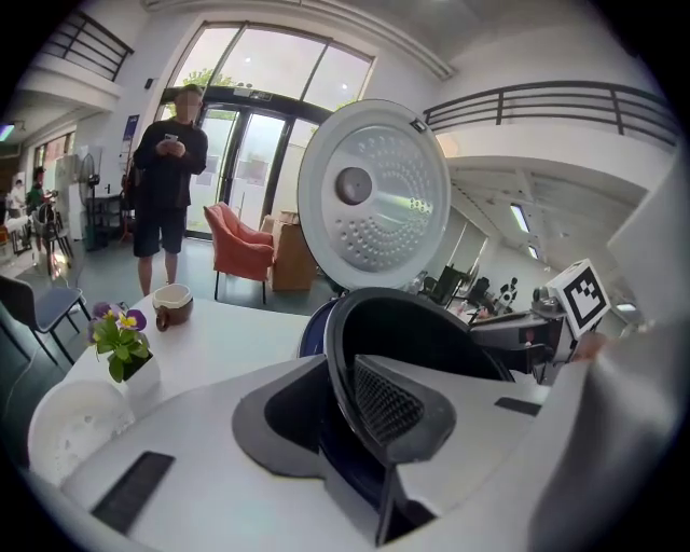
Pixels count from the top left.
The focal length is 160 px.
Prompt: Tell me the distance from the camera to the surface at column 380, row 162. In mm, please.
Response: 185 mm

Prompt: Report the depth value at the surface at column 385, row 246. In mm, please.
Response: 242 mm

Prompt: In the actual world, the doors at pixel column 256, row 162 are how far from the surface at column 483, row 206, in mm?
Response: 5202 mm

